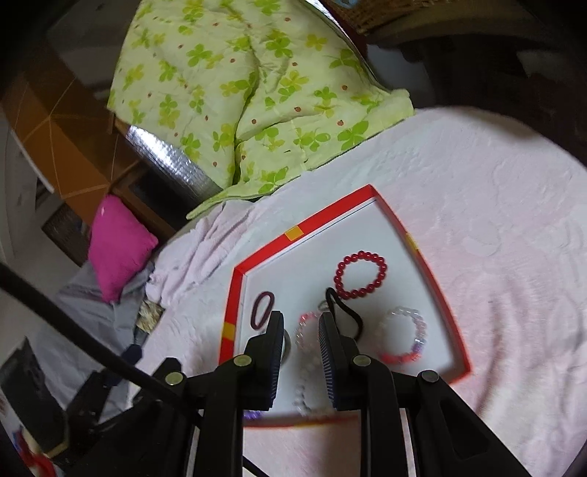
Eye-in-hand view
Point (203,240) and point (347,101): distance, in centimetres? Answer in a sentence. Answer: The distance is about 58.6 centimetres.
Say the depth of point (181,96). Answer in centimetres. Answer in a sentence. Answer: The camera is 60.3 centimetres from point (181,96).
Distance, point (287,139) to point (203,107), in centimetres? Tell me briefly. Answer: Somewhere around 35.2 centimetres.
Depth of point (203,107) from the viewer, in centimetres? Answer in a sentence. Answer: I'd estimate 62.5 centimetres.
